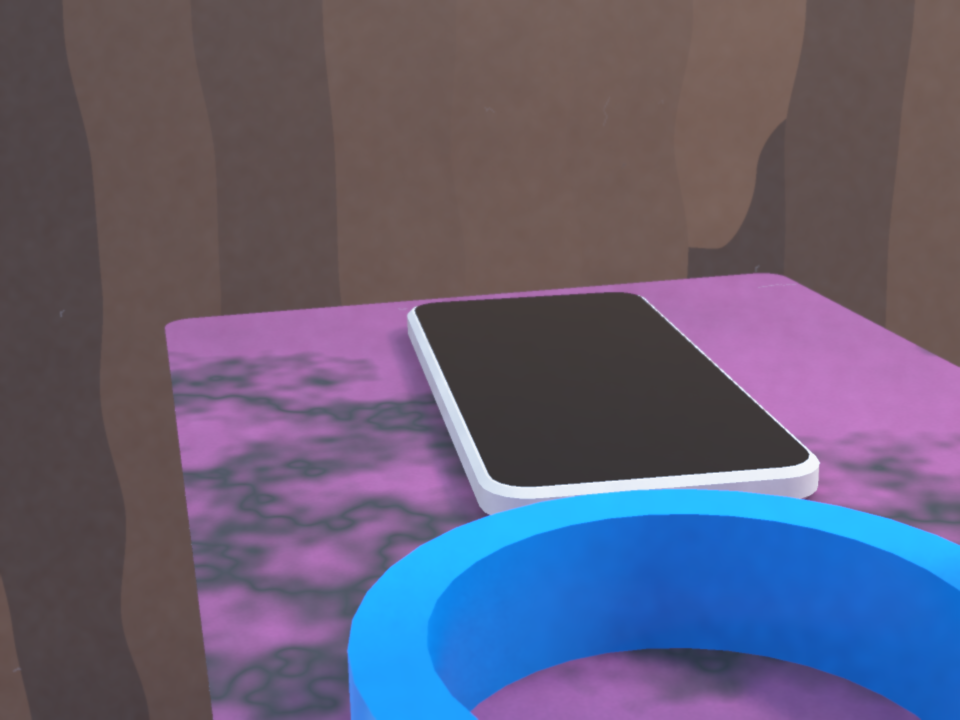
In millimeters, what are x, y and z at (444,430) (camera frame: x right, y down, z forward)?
(-8, 17, 334)

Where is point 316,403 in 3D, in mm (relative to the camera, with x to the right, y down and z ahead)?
(-41, 11, 355)

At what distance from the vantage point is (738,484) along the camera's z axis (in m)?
0.284

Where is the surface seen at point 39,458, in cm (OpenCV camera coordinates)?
(-17.2, 3.8, 55.1)

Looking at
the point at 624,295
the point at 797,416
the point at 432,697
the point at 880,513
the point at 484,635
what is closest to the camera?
the point at 432,697

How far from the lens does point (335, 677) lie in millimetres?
226

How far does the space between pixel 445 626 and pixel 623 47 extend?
15.13 inches

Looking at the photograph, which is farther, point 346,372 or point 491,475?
point 346,372

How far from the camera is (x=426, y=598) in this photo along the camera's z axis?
7.84 inches

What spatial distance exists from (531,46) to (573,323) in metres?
0.186

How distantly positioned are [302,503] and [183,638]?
315 millimetres

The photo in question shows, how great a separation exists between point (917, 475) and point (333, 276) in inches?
11.70

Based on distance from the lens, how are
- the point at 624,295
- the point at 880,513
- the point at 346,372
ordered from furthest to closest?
the point at 624,295 → the point at 346,372 → the point at 880,513

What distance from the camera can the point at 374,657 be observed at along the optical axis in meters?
0.183

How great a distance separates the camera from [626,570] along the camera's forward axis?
228 mm

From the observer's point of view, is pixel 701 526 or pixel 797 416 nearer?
pixel 701 526

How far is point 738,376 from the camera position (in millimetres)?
370

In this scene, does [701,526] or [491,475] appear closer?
[701,526]

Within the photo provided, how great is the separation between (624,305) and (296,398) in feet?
0.342

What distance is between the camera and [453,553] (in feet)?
0.699

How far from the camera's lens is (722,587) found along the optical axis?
0.750ft

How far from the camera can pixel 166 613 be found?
58.0cm

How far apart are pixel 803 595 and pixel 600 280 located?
35.7cm
